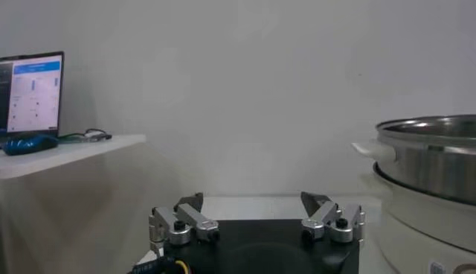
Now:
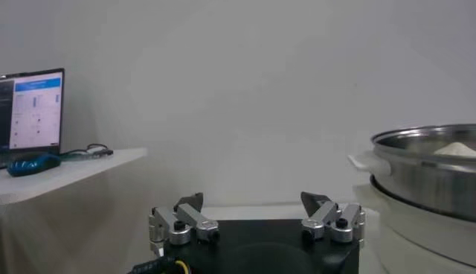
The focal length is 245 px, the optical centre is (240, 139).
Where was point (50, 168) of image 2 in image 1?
[46, 149]
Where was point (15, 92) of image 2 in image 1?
[14, 75]
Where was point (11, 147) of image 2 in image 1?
[9, 130]
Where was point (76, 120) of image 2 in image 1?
[76, 105]
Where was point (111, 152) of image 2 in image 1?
[109, 136]
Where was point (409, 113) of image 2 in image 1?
[413, 105]
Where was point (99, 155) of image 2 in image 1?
[97, 138]
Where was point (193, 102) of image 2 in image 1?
[194, 89]
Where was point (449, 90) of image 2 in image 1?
[456, 82]
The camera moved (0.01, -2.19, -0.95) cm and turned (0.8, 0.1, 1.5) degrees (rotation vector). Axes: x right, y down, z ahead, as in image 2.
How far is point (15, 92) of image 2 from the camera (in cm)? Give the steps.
Same point in image 1: (14, 75)
Lens distortion: small
Corrected for the turn = (14, 75) rotated by (-0.8, -0.1, -1.5) degrees = (12, 84)
Shift in y = 84 - 92 = -8 px, too small to triangulate
Depth by eye ≈ 73.7 cm
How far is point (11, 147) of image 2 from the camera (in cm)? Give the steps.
Same point in image 1: (9, 130)
Lens distortion: small
Corrected for the turn = (9, 130) rotated by (-0.8, -0.1, -1.5) degrees = (8, 139)
Shift in y = 139 - 147 = -8 px, too small to triangulate
Depth by eye ≈ 70.9 cm
